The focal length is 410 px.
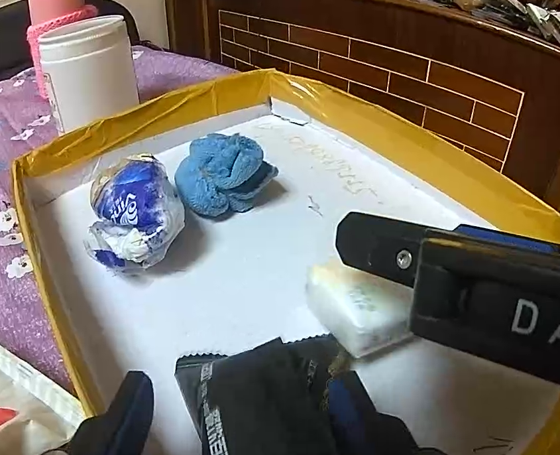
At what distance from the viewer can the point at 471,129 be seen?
2.552 feet

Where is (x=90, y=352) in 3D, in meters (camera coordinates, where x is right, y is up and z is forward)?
(-0.087, -0.056, 0.167)

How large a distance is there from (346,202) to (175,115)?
152 millimetres

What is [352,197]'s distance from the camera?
0.859 feet

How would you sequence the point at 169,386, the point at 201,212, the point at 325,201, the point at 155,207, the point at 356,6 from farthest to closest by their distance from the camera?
the point at 356,6 → the point at 325,201 → the point at 201,212 → the point at 155,207 → the point at 169,386

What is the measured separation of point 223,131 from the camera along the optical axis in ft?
1.09

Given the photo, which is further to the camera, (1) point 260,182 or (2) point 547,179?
(2) point 547,179

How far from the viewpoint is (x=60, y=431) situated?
122 mm

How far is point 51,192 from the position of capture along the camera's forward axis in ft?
0.86

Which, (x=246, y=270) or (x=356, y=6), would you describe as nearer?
(x=246, y=270)

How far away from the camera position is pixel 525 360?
64mm

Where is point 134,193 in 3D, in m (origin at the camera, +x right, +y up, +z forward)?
(-0.077, 0.019, 0.207)

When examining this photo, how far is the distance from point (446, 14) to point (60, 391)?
33.53 inches

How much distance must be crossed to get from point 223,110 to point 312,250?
0.17m

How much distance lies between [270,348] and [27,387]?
10.6cm

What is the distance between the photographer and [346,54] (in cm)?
90.1

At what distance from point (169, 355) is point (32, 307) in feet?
0.29

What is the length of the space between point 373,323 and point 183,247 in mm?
119

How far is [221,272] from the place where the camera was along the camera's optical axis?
0.21 meters

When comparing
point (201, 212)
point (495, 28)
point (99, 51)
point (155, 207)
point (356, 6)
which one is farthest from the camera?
point (356, 6)

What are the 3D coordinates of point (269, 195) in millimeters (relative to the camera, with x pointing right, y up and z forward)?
(-7, 20, 263)

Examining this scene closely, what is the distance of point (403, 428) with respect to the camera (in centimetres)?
8.4

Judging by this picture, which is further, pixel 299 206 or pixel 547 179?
pixel 547 179
